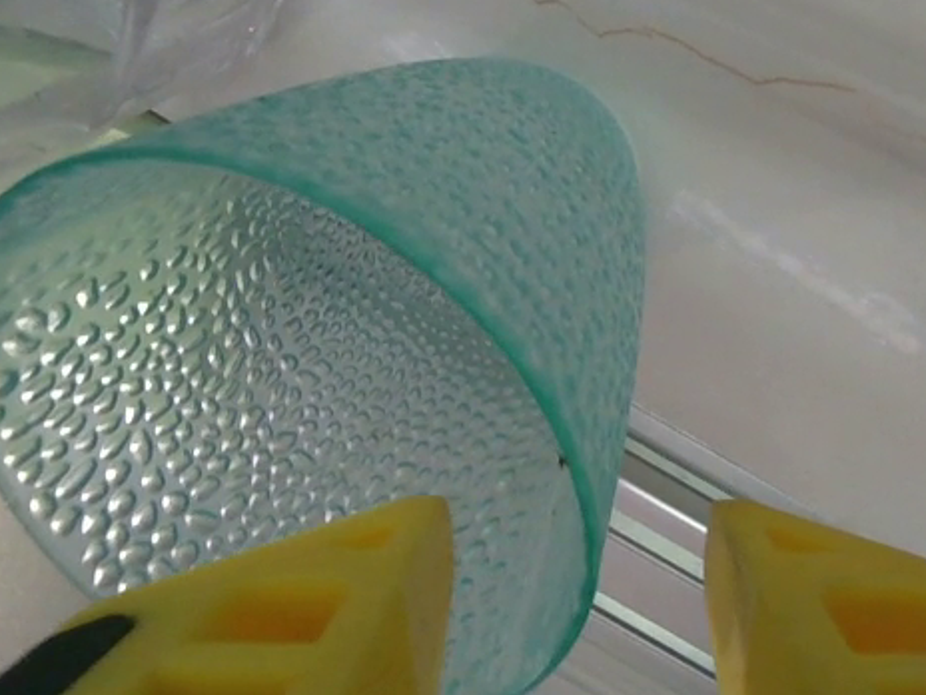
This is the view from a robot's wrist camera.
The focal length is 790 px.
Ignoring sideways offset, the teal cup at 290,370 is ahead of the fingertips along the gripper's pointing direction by 0.05 m.
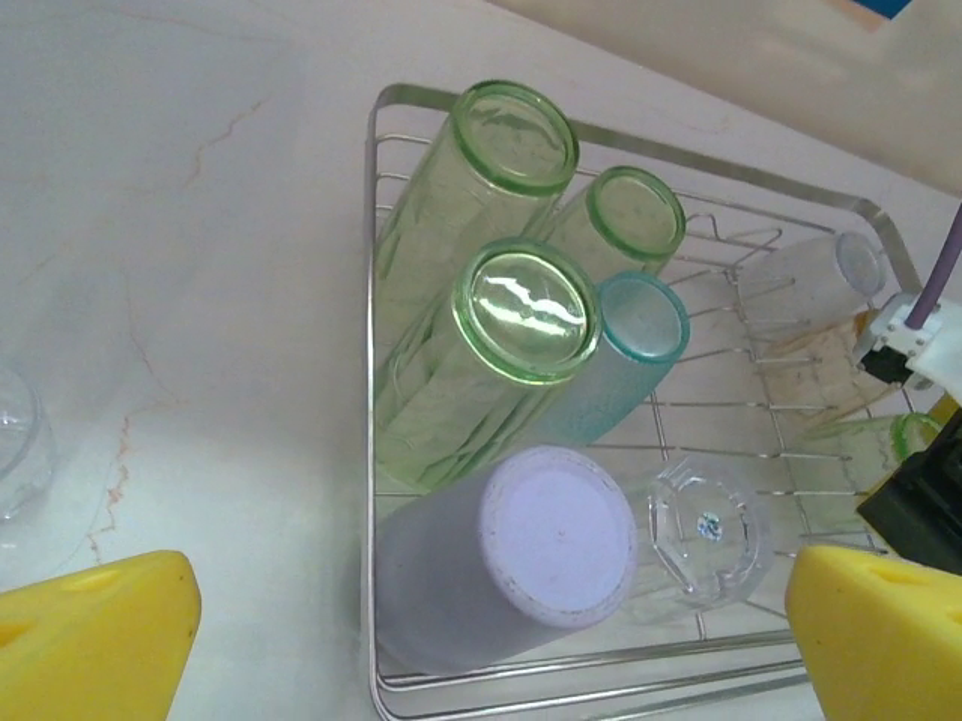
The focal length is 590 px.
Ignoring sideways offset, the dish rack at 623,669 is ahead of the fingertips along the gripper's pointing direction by 0.16 m.
